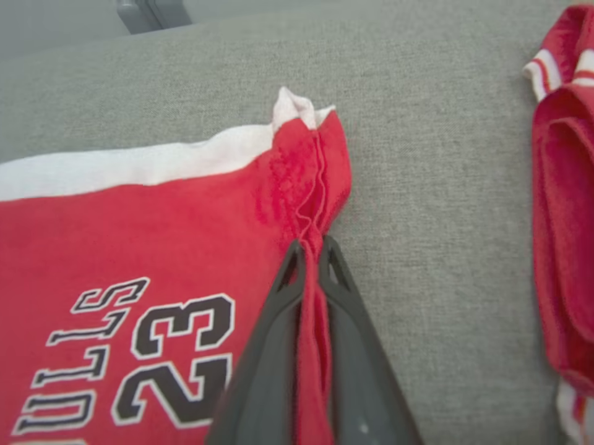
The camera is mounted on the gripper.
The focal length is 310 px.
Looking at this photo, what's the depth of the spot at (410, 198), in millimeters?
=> Estimated at 123 mm.
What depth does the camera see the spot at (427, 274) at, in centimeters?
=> Approximately 11.1 cm.
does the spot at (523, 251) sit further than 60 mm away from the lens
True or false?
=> true
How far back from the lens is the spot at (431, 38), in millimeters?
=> Around 161 mm.
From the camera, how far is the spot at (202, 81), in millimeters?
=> 171 mm or so.
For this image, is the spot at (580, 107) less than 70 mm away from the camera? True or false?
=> false
